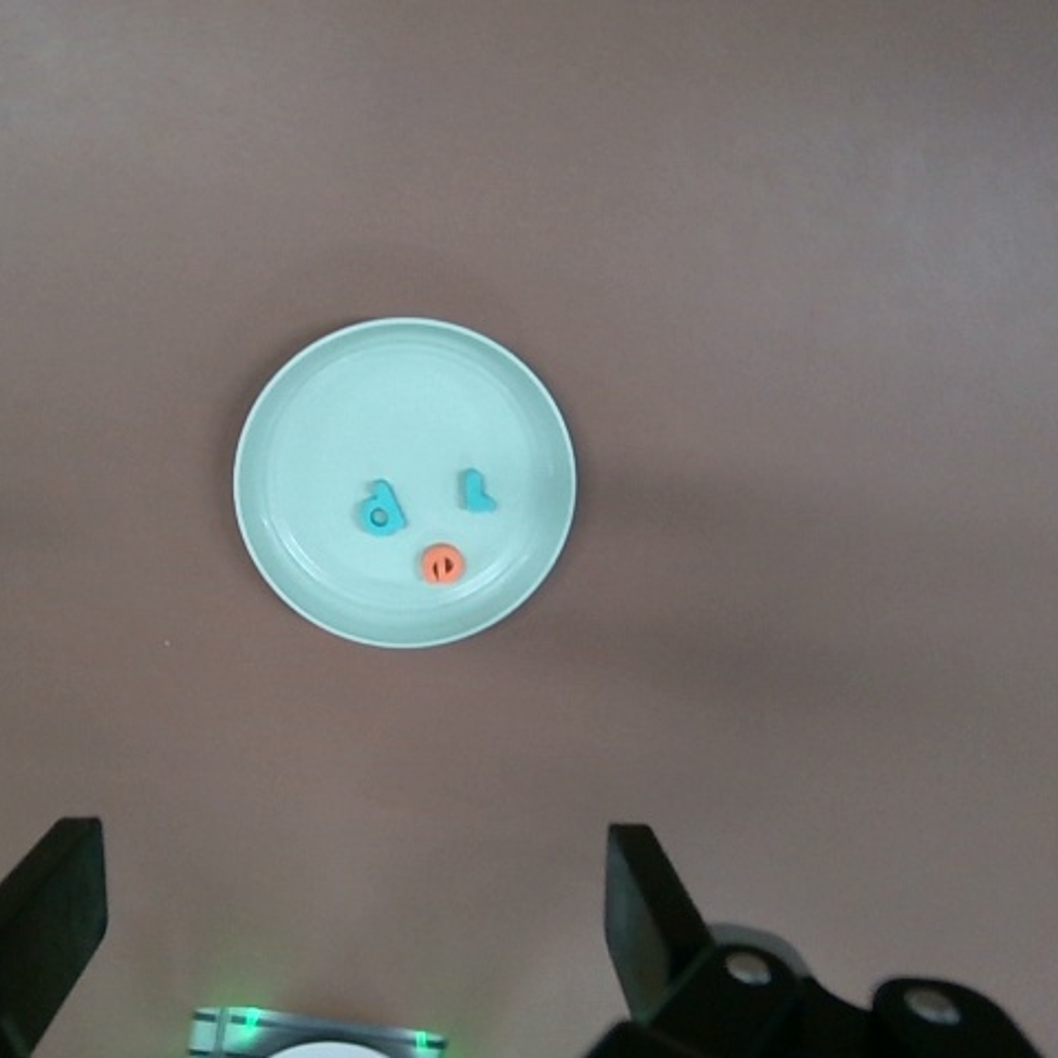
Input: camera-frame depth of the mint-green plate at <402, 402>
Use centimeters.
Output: 50 cm or so.
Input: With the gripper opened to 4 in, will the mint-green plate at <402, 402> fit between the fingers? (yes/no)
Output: no
